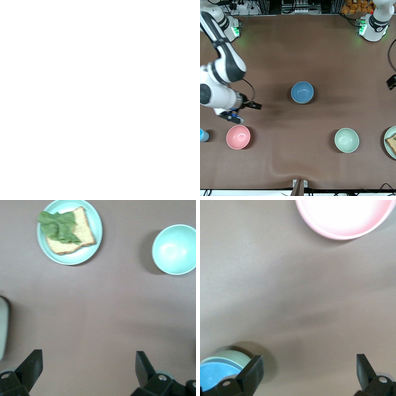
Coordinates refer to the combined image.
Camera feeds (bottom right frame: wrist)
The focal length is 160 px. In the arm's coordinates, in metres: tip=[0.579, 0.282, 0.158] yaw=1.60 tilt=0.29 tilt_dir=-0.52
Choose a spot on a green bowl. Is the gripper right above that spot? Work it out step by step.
Green bowl: pixel (230, 357)
Going straight down, the gripper lands at: (327, 300)
Offset right in the image ≈ -0.186 m
Offset up in the image ≈ -0.107 m
Image right, in the arm's axes = (cos(yaw), sin(yaw)) = (cos(1.60), sin(1.60)) = (-0.029, 1.000)
Image up, in the arm's axes = (-sin(yaw), cos(yaw)) = (-1.000, -0.029)
Move = offset right × image right + offset up × image up = -0.186 × (-0.029, 1.000) + (-0.107) × (-1.000, -0.029) = (0.112, -0.183) m
New position = tip + move = (0.579, 0.282) + (0.112, -0.183) = (0.691, 0.099) m
Distance to move = √(0.112² + (-0.183)²) = 0.215 m
Lined up (within 0.02 m)? 0.215 ≥ 0.02, so no
